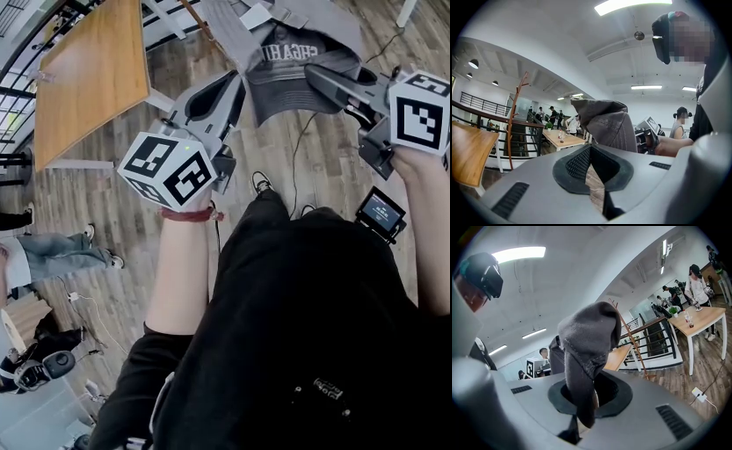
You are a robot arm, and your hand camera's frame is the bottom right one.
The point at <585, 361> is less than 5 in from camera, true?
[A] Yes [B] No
[A] Yes
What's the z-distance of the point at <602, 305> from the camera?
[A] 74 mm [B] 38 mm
[A] 74 mm
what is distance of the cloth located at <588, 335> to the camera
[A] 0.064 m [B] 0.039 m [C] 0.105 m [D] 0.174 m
[A] 0.064 m
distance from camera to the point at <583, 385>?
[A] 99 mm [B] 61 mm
[B] 61 mm
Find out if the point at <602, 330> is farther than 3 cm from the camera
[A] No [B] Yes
[B] Yes
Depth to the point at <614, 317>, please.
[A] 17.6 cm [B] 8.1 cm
[B] 8.1 cm
